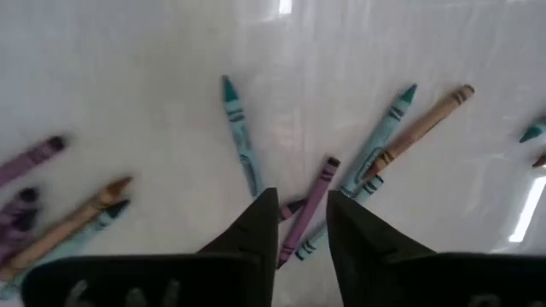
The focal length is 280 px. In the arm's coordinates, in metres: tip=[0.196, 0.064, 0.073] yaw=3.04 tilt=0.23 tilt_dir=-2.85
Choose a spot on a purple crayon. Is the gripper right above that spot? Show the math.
Purple crayon: pixel (310, 208)
Going straight down, the gripper lands at: (272, 157)
Offset right in the picture ≈ 0.026 m
Offset up in the picture ≈ -0.039 m
Picture right, in the arm's axes = (cos(yaw), sin(yaw)) = (cos(3.04), sin(3.04)) = (-0.995, 0.101)
Picture up, in the arm's axes = (-sin(yaw), cos(yaw)) = (-0.101, -0.995)
Move = offset right · picture right + offset up · picture up = 0.026 · (-0.995, 0.101) + (-0.039) · (-0.101, -0.995) = (-0.022, 0.041) m
Goal = tip + move = (0.196, 0.064) + (-0.022, 0.041) = (0.174, 0.105) m
Distance to move = √((-0.022)² + 0.041²) = 0.047 m
Lined up (within 0.02 m)? 0.047 ≥ 0.02, so no
